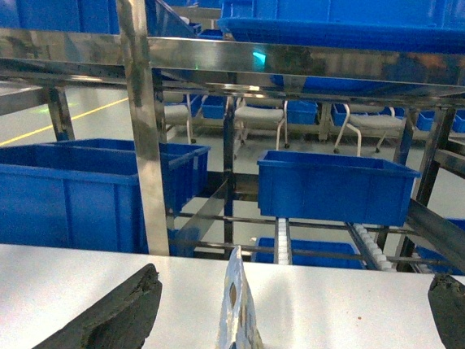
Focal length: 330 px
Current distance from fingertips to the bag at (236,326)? 18.4 cm
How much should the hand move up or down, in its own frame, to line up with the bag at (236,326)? down: 14.9 cm
